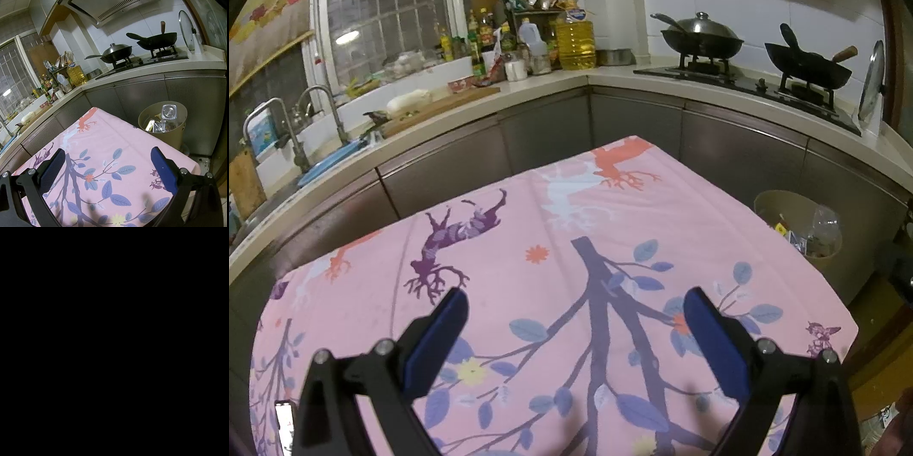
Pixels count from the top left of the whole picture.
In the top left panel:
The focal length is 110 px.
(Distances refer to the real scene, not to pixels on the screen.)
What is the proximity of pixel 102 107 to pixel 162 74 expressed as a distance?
0.613 meters

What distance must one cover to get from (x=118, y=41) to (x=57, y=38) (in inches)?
33.71

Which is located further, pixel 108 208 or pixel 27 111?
pixel 27 111

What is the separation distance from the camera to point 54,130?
2.556 ft

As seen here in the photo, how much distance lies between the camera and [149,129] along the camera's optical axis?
0.377 metres

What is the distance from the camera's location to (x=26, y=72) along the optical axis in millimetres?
1029

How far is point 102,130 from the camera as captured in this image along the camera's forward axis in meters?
0.423

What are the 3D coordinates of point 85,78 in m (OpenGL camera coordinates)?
(-0.318, 0.407, -1.172)

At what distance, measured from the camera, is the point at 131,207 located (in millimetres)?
158

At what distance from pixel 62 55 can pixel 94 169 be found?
140.3 centimetres

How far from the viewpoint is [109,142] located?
34.8cm

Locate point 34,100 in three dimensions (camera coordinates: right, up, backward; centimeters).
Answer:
(-97.8, 17.7, -106.6)

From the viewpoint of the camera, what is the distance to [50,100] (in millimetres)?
1119

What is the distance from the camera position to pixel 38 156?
45.8 centimetres

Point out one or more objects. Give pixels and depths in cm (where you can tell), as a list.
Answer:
- clear plastic bottle (169, 112)
- beige trash bin (168, 134): 31.3 cm
- glass lid (188, 29)

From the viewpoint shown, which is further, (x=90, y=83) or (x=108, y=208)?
(x=90, y=83)

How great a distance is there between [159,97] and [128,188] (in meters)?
0.528

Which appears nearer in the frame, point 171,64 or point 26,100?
point 171,64
